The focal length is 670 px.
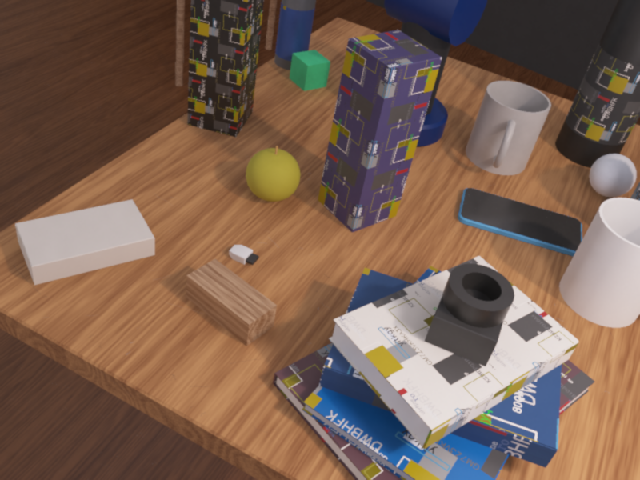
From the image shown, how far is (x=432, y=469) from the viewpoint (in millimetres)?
510

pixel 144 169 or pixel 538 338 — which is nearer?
pixel 538 338

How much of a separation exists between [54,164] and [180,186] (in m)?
1.494

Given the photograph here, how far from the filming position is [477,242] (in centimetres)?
77.6

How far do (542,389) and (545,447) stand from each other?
0.182ft

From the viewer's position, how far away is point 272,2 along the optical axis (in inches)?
110.35

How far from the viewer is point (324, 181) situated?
766 mm

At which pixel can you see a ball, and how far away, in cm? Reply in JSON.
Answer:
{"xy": [613, 175], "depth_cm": 85.5}

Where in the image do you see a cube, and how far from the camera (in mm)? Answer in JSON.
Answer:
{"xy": [310, 70], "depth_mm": 968}

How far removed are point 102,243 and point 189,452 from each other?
898 millimetres

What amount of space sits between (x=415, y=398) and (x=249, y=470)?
150 millimetres

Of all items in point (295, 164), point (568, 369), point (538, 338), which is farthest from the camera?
point (295, 164)

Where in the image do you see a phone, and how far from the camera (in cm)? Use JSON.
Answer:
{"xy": [520, 222], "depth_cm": 80.5}

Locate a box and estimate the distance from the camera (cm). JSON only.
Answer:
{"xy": [376, 126], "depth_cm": 66.5}

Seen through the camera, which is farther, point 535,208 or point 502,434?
point 535,208

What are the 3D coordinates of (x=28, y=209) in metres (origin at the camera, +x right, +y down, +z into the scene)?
(-0.833, -0.088, 1.918)

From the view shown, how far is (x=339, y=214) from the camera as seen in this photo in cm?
76.1

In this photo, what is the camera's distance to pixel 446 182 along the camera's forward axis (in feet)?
2.825

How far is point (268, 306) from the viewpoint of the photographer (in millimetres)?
608

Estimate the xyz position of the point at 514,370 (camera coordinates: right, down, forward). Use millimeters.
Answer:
(155, 103, 534)

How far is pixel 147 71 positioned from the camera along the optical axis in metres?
2.626
